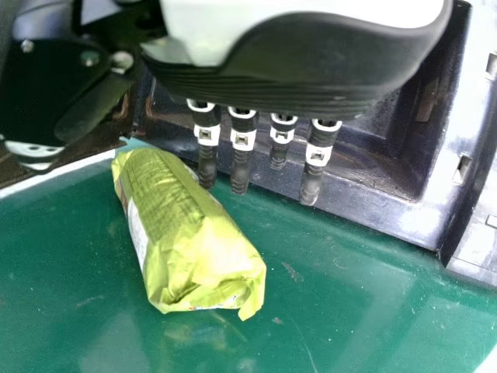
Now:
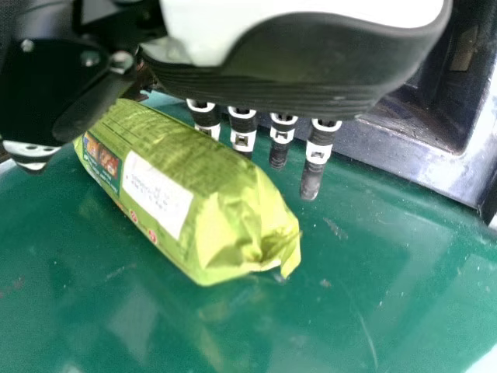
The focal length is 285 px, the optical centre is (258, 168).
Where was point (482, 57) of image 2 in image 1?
[440, 109]
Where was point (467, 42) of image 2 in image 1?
[430, 94]
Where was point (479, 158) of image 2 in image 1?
[437, 204]
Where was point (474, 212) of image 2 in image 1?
[434, 256]
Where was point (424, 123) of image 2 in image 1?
[387, 173]
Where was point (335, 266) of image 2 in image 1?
[288, 306]
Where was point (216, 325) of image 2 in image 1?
[173, 352]
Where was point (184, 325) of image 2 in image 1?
[144, 351]
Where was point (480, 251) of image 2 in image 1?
[438, 292]
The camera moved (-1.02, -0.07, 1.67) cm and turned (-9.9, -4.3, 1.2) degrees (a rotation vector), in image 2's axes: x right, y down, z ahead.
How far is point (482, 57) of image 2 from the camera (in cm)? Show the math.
Match in image 1: (440, 109)
Lens distortion: too large to triangulate
Depth ≈ 19.8 cm
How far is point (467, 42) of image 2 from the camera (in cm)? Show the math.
Match in image 1: (430, 94)
Lens distortion: too large to triangulate
Depth ≈ 26.1 cm
